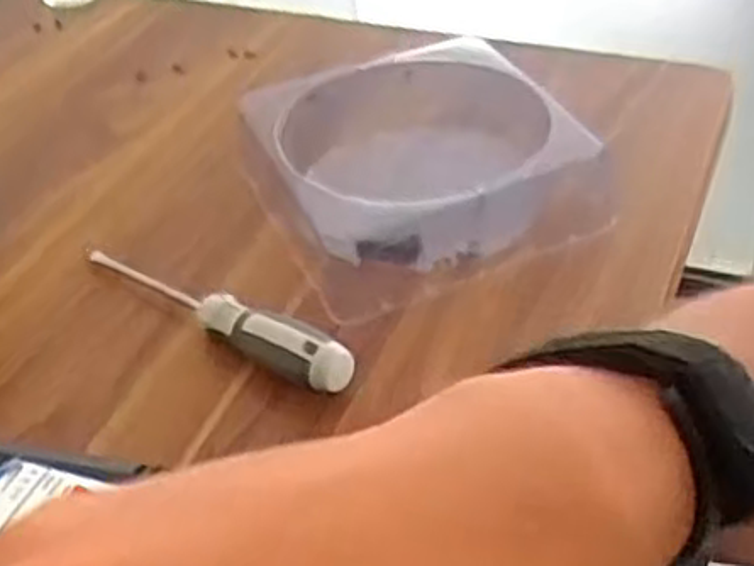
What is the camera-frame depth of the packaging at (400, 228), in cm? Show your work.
Edge pixels: (269, 209), (555, 98)
True span across the view ≈ 17.8 cm
Span in the image = √((555 - 269)² + (209 - 98)²) = 307 px
Focal length ≈ 1080 px
Depth = focal length × true span / span in the image = 1080 × 17.8 / 307 = 62.6 cm
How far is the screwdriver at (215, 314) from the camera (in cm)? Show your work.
Edge pixels: (89, 250), (351, 381)
True span across the view ≈ 14.7 cm
Span in the image = √((351 - 89)² + (381 - 250)²) = 293 px
Depth = focal length × true span / span in the image = 1080 × 14.7 / 293 = 54.2 cm
